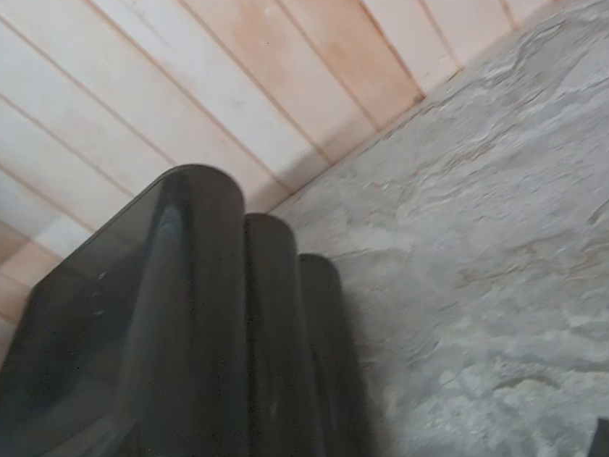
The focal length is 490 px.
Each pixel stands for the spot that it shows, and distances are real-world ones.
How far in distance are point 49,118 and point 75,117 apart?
0.083ft

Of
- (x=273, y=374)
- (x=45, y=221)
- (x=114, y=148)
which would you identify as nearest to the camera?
(x=273, y=374)

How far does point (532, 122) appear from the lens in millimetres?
406

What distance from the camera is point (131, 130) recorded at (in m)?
0.562

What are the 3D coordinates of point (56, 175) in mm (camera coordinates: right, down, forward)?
(-277, -61, 596)

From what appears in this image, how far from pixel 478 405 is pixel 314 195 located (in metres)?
0.317

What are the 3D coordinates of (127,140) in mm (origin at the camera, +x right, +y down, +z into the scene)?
(-193, -96, 571)

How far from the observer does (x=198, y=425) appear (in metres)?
0.235

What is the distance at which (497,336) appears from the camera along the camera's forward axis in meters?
0.332

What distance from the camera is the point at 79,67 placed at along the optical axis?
516 millimetres

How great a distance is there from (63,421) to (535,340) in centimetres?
27.8

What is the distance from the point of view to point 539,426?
28.8 centimetres

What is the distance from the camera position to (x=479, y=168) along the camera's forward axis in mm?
421

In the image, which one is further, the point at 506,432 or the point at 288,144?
the point at 288,144

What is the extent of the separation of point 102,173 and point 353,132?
292mm

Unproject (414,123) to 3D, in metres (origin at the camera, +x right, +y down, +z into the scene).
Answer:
(0.124, -0.111, 0.524)

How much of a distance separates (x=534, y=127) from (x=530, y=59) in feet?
0.302

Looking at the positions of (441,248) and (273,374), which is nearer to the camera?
(273,374)

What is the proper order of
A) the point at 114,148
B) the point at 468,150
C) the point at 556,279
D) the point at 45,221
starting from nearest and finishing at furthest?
the point at 556,279 < the point at 468,150 < the point at 114,148 < the point at 45,221

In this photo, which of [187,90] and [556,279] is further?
[187,90]

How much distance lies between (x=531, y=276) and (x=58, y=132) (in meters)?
0.499

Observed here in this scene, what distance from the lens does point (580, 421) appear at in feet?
0.896

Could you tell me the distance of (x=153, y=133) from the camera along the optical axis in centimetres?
56.6
